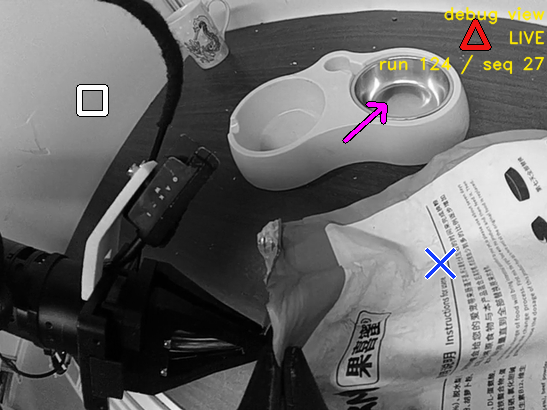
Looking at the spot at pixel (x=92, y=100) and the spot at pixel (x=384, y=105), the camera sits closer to the spot at pixel (x=384, y=105).
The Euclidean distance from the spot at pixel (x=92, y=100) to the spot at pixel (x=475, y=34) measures 77.3 cm.
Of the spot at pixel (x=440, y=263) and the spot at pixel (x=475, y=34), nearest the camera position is the spot at pixel (x=440, y=263).
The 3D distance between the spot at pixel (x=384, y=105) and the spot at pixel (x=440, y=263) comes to 22.0 cm.
